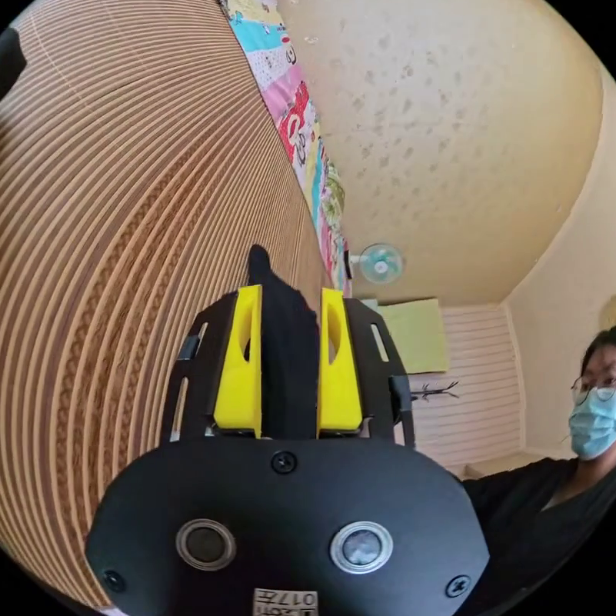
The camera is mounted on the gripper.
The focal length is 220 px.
1. Checking: how far is the point at <429, 169> from my camera right now in mm? A rough figure will do.
908mm
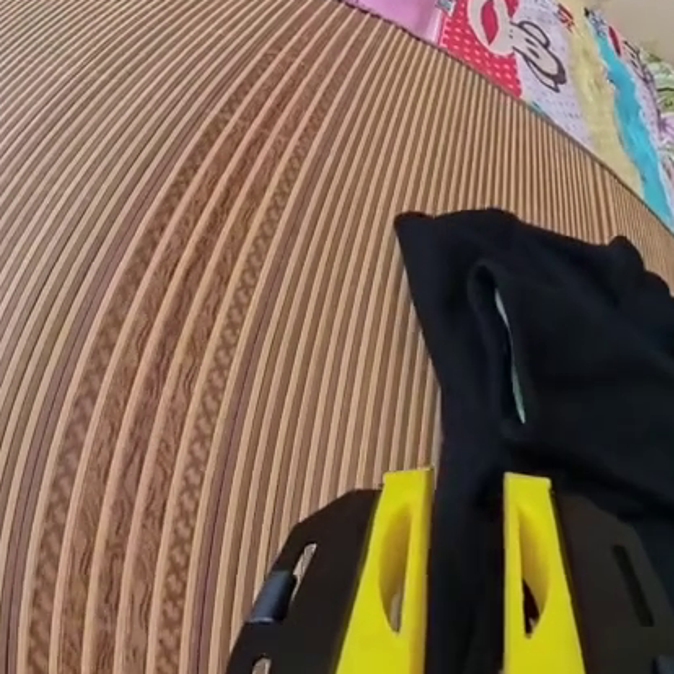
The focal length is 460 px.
2. Checking: how far is the point at <288, 168> from my camera right now in mm? A rough figure will do.
224mm
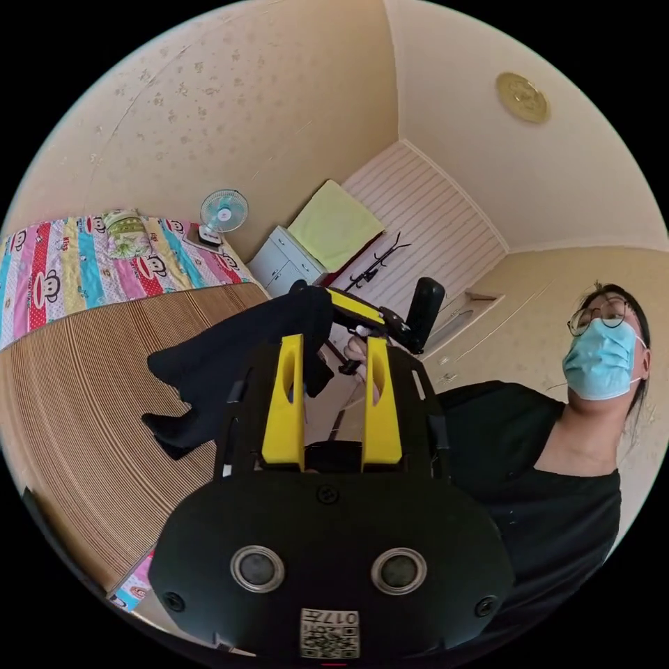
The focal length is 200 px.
3. Checking: how far is the point at <306, 276> from my camera right now in mm? A rough figure will do.
1784mm
